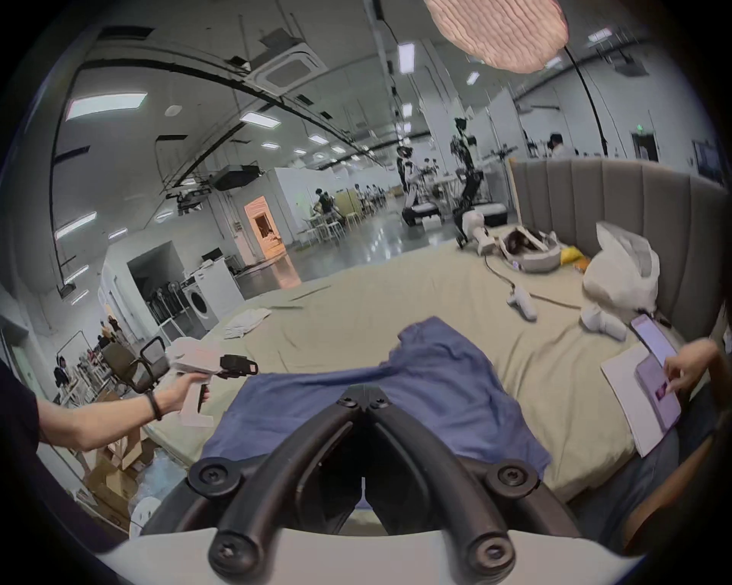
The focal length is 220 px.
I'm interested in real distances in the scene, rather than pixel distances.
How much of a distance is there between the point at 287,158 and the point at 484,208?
745.0cm

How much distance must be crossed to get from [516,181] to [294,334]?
4.182 feet

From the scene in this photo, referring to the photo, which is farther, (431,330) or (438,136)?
(438,136)

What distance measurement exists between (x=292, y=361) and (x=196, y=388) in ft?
0.964

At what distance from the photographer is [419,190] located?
12.788ft

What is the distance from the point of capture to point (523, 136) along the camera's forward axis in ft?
5.359

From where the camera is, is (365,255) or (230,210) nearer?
(365,255)

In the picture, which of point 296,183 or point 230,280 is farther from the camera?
point 296,183

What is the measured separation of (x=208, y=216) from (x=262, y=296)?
8075 millimetres

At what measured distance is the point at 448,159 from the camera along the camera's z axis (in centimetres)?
489.1

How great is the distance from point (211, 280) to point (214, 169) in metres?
6.939

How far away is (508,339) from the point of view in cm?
40.1

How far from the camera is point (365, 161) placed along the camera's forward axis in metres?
6.922

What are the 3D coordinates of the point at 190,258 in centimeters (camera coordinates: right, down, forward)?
(-610.8, -120.3, 586.0)

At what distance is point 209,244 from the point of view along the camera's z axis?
6.626 meters

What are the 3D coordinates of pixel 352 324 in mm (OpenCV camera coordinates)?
(-45, 101, 686)

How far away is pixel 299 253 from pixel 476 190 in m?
4.918

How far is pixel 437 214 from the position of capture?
3706mm

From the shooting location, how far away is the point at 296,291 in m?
1.205

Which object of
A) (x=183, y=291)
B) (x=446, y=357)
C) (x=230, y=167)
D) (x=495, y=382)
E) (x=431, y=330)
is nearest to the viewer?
(x=495, y=382)

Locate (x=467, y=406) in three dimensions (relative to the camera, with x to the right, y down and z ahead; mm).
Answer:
(170, 189, 305)

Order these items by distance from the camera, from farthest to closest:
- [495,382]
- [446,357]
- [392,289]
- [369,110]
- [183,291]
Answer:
1. [369,110]
2. [183,291]
3. [392,289]
4. [446,357]
5. [495,382]

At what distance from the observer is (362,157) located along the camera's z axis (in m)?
6.851
